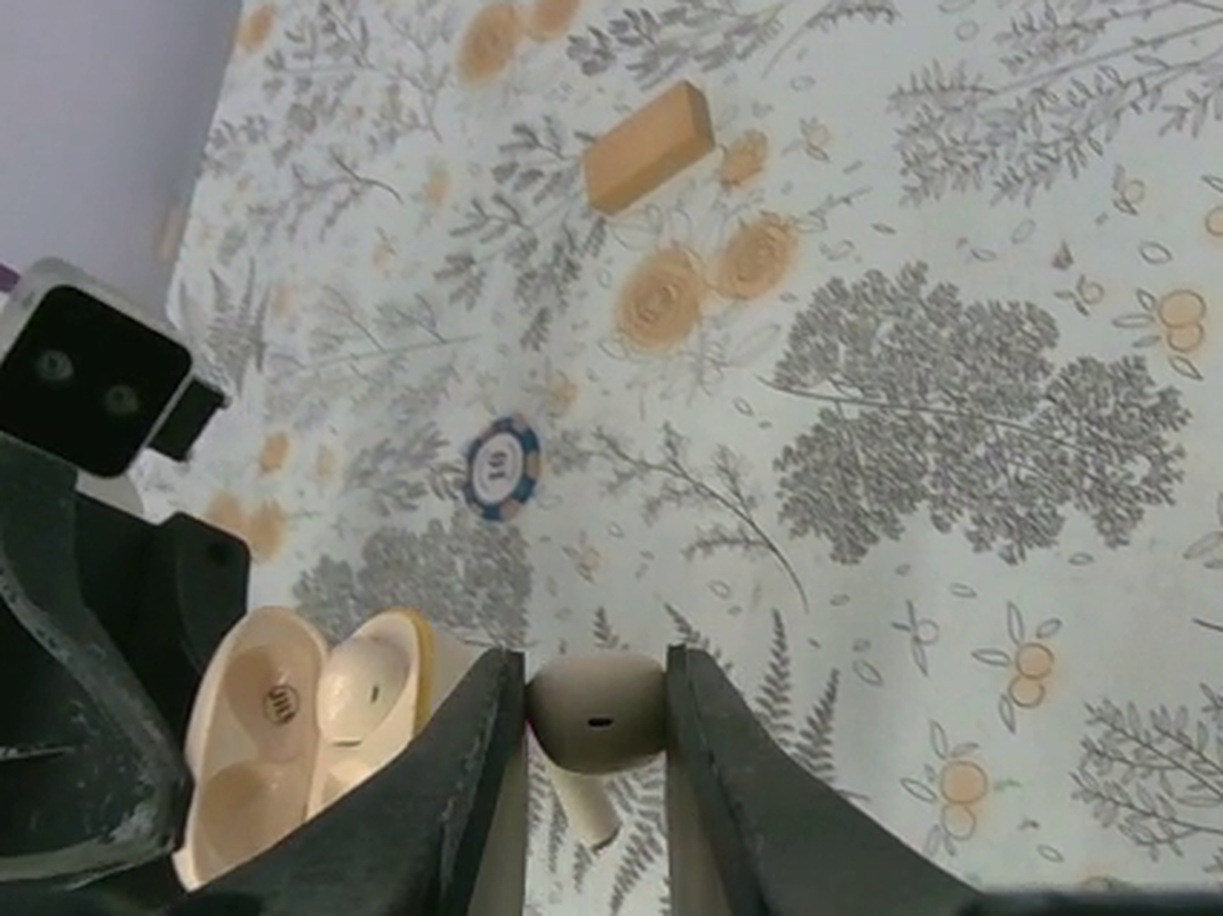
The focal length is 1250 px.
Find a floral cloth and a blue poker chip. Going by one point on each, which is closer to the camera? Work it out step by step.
Floral cloth: pixel (1212, 598), depth ≈ 29.2 cm
Blue poker chip: pixel (503, 458), depth ≈ 47.0 cm
Compare the depths: 29.2 < 47.0
Closer to the camera: floral cloth
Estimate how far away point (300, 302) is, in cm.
59.9
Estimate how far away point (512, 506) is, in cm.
46.2
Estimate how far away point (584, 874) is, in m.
0.40
